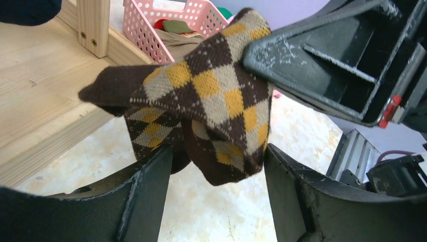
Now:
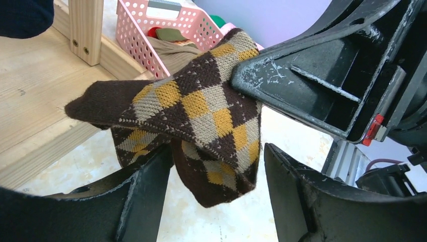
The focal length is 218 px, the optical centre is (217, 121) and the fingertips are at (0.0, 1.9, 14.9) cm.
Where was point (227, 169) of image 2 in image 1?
[236, 150]
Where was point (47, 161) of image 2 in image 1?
[58, 150]
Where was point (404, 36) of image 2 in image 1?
[424, 12]
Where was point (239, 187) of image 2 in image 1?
[247, 168]
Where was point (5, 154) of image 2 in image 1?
[18, 141]
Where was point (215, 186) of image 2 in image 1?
[223, 166]
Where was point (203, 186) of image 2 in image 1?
[211, 166]
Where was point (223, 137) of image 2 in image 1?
[234, 118]
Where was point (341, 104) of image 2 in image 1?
[356, 86]
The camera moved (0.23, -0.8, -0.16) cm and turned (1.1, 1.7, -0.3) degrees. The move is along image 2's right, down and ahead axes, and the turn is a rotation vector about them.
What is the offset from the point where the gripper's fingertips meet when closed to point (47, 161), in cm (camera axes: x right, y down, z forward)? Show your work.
Same point in image 1: (58, 150)
Lens distortion: small
With the camera's turn undone = (58, 150) rotated by (-1.1, -1.7, 0.3) degrees = (47, 154)
Shift in y = 154 - 161 = -7 px, too small to triangulate
Depth ~ 24.1 cm
Right of the camera ~ -19.1 cm
Down from the camera ~ 4.5 cm
Offset = (right, down, depth) - fingertips = (-19.1, 4.5, 24.1) - (0.0, 1.9, 14.9) = (-19.1, 2.6, 9.2) cm
Is that point where the fingertips would close? no
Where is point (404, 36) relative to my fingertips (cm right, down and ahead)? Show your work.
Same point in image 1: (424, 12)
Lens distortion: small
With the camera's turn undone = (424, 12) rotated by (-1.1, -1.7, 0.3) degrees = (411, 21)
Shift in y = 21 - 36 = -15 px
Pixels from centre = 21 - 121 = -100 px
Depth = (focal length * move down - pixels from centre * move ahead) / shift = (218 * (-0.8) - (-100) * (-0.16)) / (-15) = (-174.4 - 16) / (-15) = -190.4 / (-15) = 12.7 cm
Right of the camera ~ 11.1 cm
Down from the camera ~ -5.0 cm
Offset = (right, down, depth) - fingertips = (11.1, -5.0, 12.7) - (0.0, 1.9, 14.9) = (11.1, -6.9, -2.2) cm
Is that point where the fingertips would close? no
